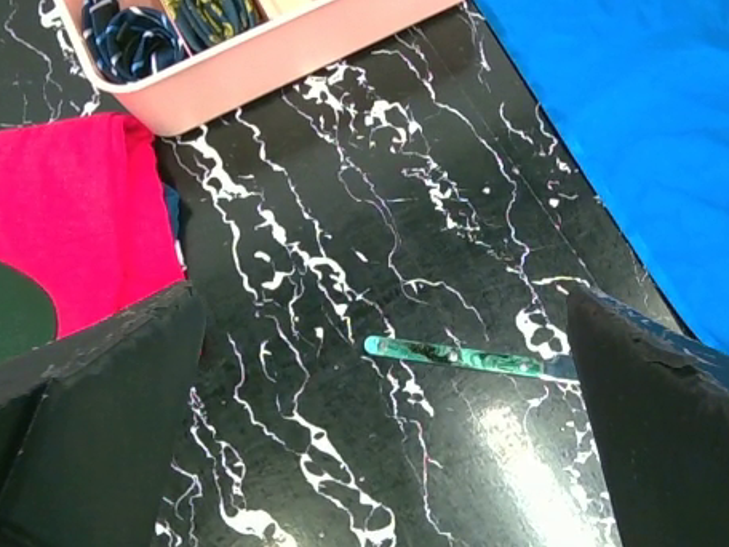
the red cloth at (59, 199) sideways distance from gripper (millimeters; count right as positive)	-225
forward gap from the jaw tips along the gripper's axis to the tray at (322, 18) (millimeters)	300
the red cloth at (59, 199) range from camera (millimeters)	415
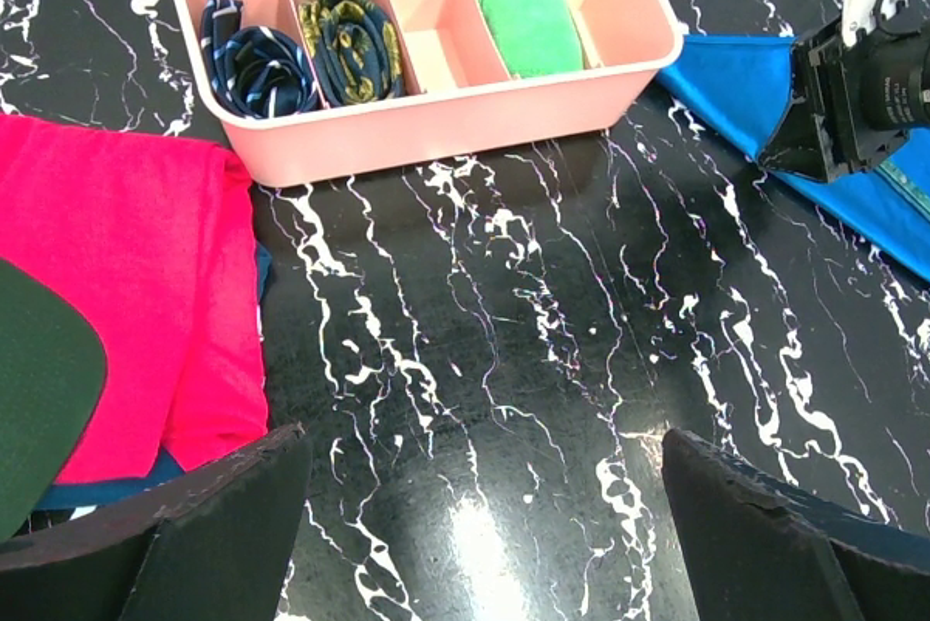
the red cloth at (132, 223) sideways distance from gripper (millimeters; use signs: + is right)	-207
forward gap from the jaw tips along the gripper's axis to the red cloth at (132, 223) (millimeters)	198
